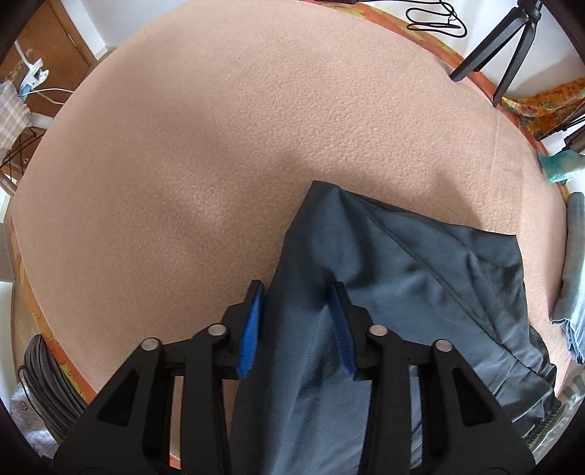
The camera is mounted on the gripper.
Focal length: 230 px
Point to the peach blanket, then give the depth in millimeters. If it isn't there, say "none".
(218, 145), 127 millimetres
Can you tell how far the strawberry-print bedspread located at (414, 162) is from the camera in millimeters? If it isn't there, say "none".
none
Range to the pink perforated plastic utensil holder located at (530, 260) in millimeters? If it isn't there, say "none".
none
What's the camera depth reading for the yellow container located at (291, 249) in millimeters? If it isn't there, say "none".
none
